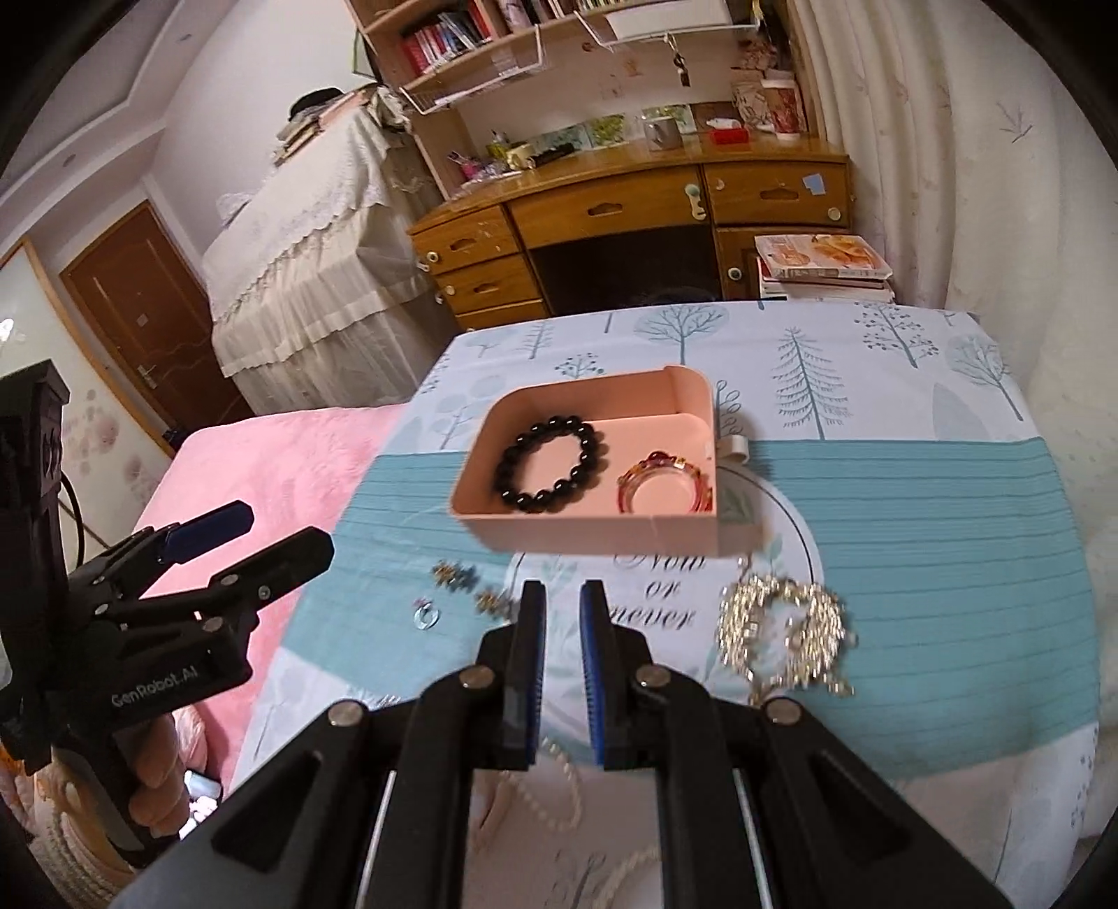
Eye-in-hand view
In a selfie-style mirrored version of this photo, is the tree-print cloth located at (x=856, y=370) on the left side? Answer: yes
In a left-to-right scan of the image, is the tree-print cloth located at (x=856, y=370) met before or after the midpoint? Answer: after
